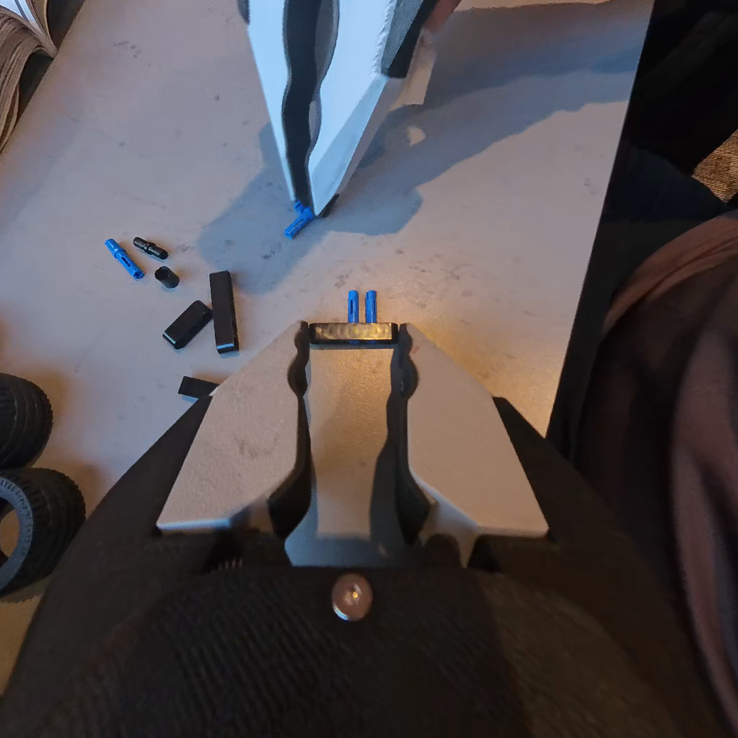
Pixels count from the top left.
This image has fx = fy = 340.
What's the distance between pixel x=225, y=519 and pixel x=356, y=273 in cm?
=> 12.4 cm
distance from camera to pixel x=36, y=280 in cm?
=> 15.6 cm
Is it pixel x=225, y=519 or pixel x=0, y=411 that's farther from the camera?
=> pixel x=0, y=411
